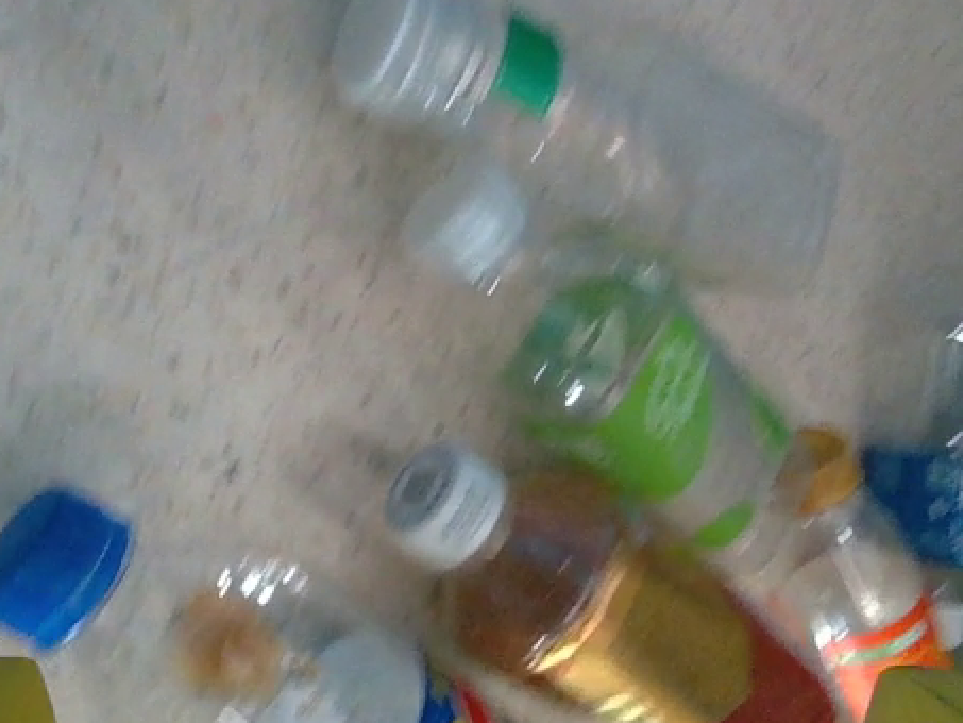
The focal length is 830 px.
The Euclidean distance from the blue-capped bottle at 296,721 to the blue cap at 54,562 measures 3 inches.
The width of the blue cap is 1 inch.
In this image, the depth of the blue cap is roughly 6 inches.
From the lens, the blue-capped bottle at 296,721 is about 8 inches away.
